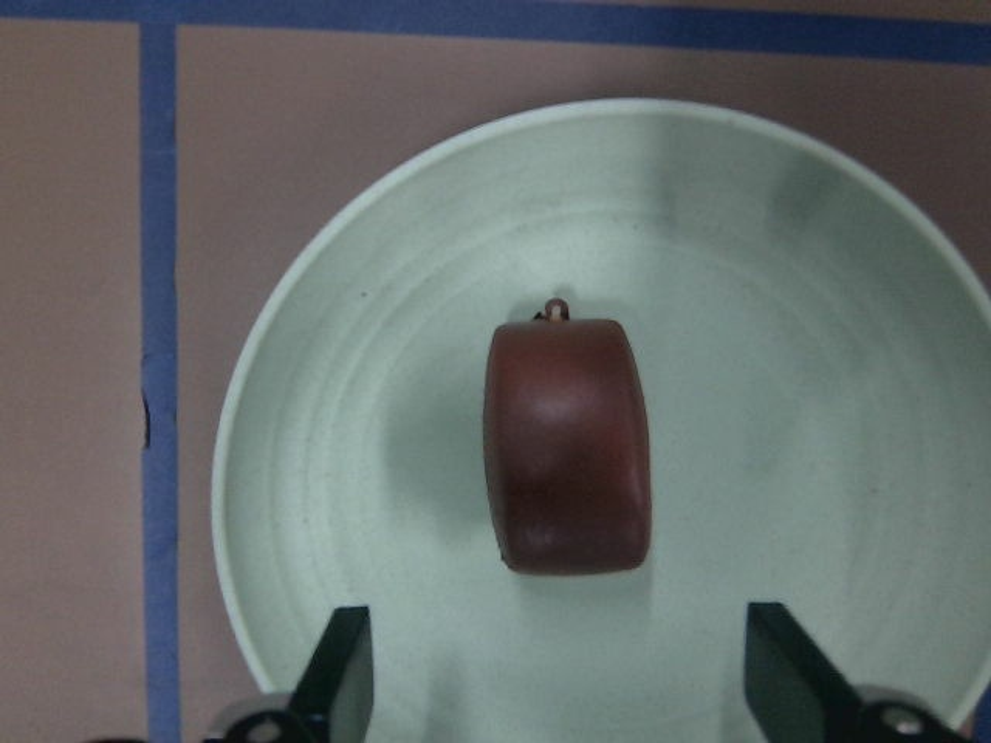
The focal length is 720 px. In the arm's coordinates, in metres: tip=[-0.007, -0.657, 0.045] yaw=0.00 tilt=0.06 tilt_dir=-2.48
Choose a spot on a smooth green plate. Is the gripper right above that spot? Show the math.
Smooth green plate: at (807, 324)
Going straight down, the gripper lands at: (551, 560)
Error right in the picture ≈ 0.066 m
Error up in the picture ≈ 0.066 m
Picture right, in the arm's axes = (cos(yaw), sin(yaw)) = (cos(0.00), sin(0.00)) = (1.000, 0.000)
Picture up, in the arm's axes = (-sin(yaw), cos(yaw)) = (0.000, 1.000)
Move = error right * picture right + error up * picture up = 0.066 * (1.000, 0.000) + 0.066 * (0.000, 1.000) = (0.066, 0.066) m
New position = tip + move = (-0.007, -0.657) + (0.066, 0.066) = (0.059, -0.591) m
Distance to move = sqrt(0.066^2 + 0.066^2) = 0.093 m
Lined up (within 0.02 m)? 0.093 >= 0.02, so no
